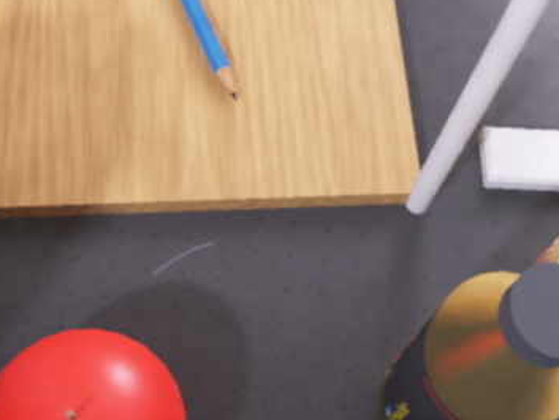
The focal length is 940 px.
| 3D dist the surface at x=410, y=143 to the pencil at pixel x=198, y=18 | 12.6 centimeters |
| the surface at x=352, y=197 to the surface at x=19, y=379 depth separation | 10.1 centimeters |
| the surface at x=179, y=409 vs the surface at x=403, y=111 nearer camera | the surface at x=179, y=409 |
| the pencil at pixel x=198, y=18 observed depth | 47.9 centimeters |
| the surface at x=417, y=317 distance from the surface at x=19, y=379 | 18.7 centimeters |
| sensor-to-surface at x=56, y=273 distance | 44.7 centimeters |
